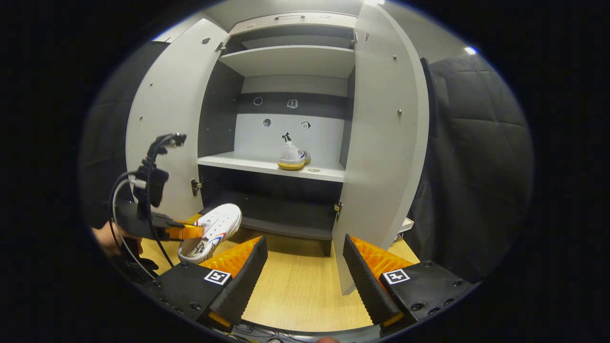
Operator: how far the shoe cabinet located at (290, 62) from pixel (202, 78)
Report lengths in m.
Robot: 0.343 metres
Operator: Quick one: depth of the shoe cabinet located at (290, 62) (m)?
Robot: 0.438 metres
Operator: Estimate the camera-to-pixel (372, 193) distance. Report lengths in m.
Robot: 0.207 metres
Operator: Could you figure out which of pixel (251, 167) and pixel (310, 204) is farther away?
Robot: pixel (310, 204)
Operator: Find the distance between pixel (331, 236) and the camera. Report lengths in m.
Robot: 0.417 metres
